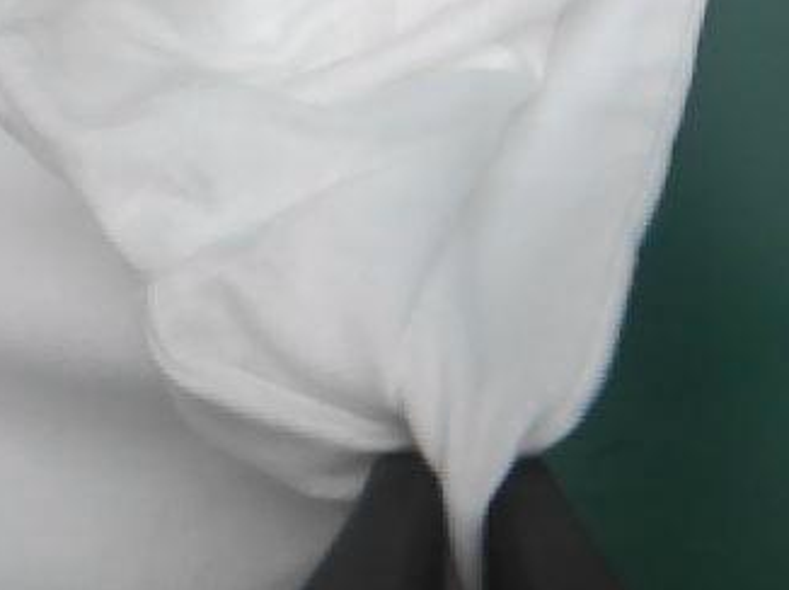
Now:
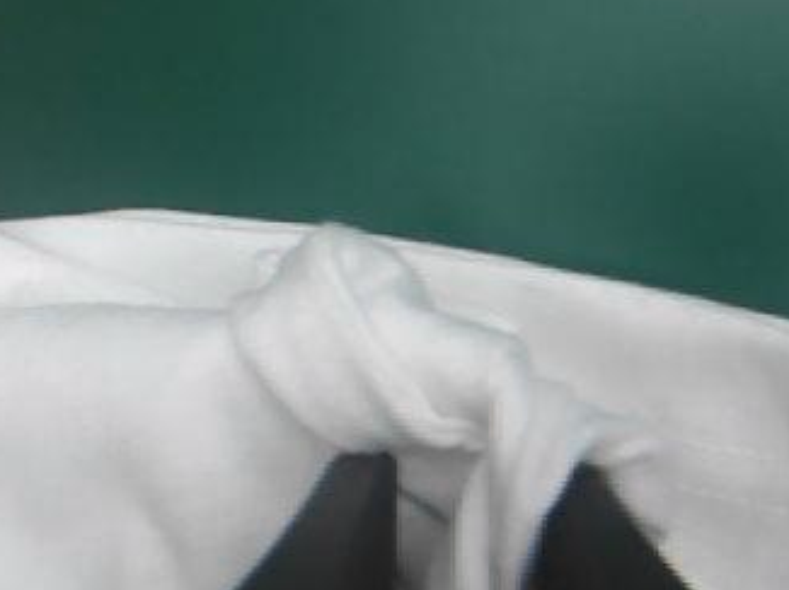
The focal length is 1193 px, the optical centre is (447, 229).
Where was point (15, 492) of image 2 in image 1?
out of view
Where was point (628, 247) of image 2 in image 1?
out of view
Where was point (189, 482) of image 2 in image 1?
out of view
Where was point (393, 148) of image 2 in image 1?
out of view
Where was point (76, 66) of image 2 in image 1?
out of view
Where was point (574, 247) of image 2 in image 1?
out of view
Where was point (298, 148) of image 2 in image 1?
out of view
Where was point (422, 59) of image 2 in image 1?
out of view
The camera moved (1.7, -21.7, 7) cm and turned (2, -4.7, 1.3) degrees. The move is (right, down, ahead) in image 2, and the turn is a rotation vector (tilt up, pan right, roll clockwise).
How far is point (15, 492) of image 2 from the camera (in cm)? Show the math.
Match in image 1: out of view, so can't triangulate
Depth by eye ≈ 13.8 cm
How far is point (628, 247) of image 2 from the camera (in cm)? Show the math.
Match in image 1: out of view, so can't triangulate
Depth by eye ≈ 14.8 cm
